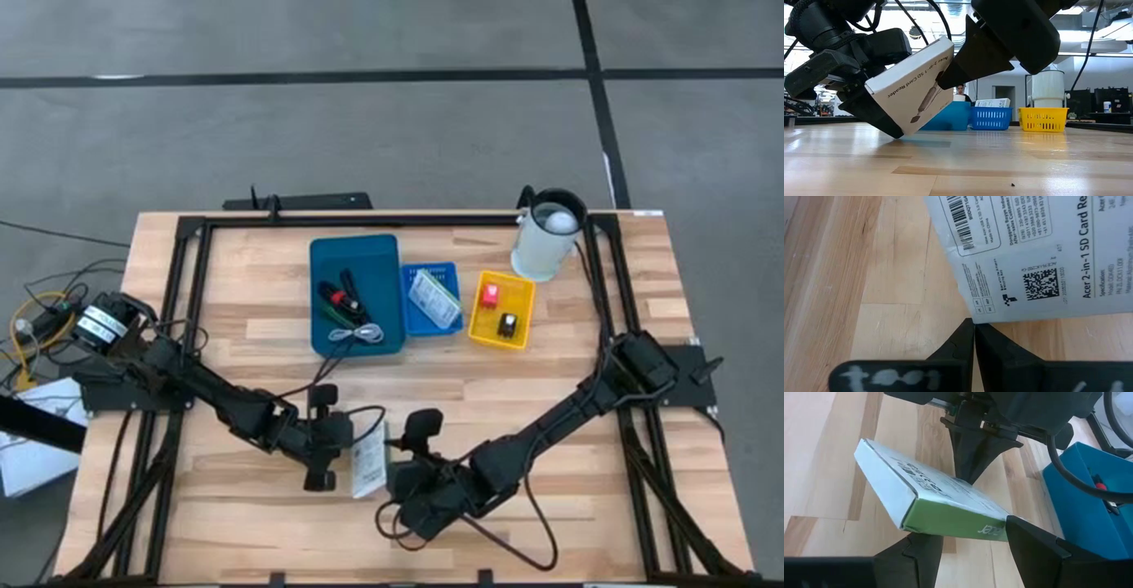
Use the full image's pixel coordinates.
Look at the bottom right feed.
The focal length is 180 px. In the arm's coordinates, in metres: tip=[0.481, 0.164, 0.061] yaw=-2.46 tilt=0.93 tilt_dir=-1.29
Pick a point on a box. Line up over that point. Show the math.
Box: pixel (929, 501)
Spot straight below the gripper: (975, 521)
Offset right in the image ≈ -0.040 m
Offset up in the image ≈ -0.006 m (measured in the arm's xy plane; from this camera angle, the point appears above the landing spot)
Image right, in the arm's axes = (cos(yaw), sin(yaw)) = (cos(-2.46), sin(-2.46)) = (-0.777, -0.630)
Image up, in the arm's axes = (-sin(yaw), cos(yaw)) = (0.630, -0.777)
Move = offset right × image right + offset up × image up = -0.040 × (-0.777, -0.630) + (-0.006) × (0.630, -0.777) = (0.027, 0.030) m
Target = tip + move = (0.481, 0.164) + (0.027, 0.030) = (0.508, 0.194) m
Length of the move = √(0.027² + 0.030²) = 0.040 m
Lined up before the move (within 0.02 m)? 0.040 ≥ 0.02, so no
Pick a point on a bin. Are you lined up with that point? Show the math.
Bin: pixel (1089, 501)
Spot straight below the gripper: (975, 521)
Offset right in the image ≈ 0.195 m
Offset up in the image ≈ 0.062 m
Image right, in the arm's axes = (cos(yaw), sin(yaw)) = (cos(-2.46), sin(-2.46)) = (-0.777, -0.630)
Image up, in the arm's axes = (-sin(yaw), cos(yaw)) = (0.630, -0.777)
Move = offset right × image right + offset up × image up = 0.195 × (-0.777, -0.630) + 0.062 × (0.630, -0.777) = (-0.112, -0.171) m
Target = tip + move = (0.481, 0.164) + (-0.112, -0.171) = (0.369, -0.007) m
Length of the move = √((-0.112)² + (-0.171)²) = 0.204 m
Lined up (within 0.02 m)? 0.204 ≥ 0.02, so no
